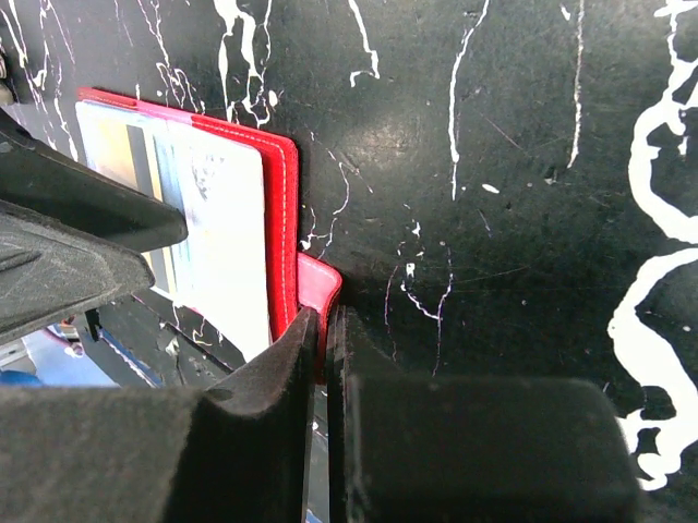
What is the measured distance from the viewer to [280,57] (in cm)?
13.4

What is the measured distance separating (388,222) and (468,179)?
0.030 m

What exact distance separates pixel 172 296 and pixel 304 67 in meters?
0.152

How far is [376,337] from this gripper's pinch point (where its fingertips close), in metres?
0.020

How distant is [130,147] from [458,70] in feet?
0.540

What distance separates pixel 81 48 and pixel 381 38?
0.598 feet

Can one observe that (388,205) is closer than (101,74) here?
Yes

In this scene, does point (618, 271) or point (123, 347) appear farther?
point (123, 347)

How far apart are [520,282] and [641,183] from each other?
3.6cm

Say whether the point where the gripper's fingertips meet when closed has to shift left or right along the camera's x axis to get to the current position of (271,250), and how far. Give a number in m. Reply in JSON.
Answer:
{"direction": "left", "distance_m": 0.022}

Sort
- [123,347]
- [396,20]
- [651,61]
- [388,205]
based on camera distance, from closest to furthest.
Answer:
[651,61] → [396,20] → [388,205] → [123,347]

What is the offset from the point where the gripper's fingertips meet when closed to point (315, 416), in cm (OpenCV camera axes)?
(-0.7, 5.2, 4.6)

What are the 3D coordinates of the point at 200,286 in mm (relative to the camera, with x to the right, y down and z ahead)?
(-72, 10, 206)

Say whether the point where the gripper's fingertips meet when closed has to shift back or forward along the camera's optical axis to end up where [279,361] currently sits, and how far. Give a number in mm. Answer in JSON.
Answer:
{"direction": "back", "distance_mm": 57}

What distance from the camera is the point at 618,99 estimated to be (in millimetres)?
84

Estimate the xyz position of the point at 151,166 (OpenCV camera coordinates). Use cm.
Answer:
(-9.1, -4.6, 19.6)

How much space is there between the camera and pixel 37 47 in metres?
0.244

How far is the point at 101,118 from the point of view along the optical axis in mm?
209

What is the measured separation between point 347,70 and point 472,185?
4.9 centimetres

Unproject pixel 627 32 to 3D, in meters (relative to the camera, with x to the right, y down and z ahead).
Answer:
(0.052, -0.044, 0.080)

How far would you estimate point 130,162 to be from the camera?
208 mm

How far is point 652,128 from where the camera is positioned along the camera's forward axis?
0.083 metres

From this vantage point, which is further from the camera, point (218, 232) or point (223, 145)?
point (218, 232)

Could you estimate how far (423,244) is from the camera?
12.6 centimetres

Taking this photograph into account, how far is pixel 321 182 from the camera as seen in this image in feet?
0.468

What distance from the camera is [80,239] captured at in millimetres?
140

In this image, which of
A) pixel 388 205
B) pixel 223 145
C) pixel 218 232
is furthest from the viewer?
pixel 218 232
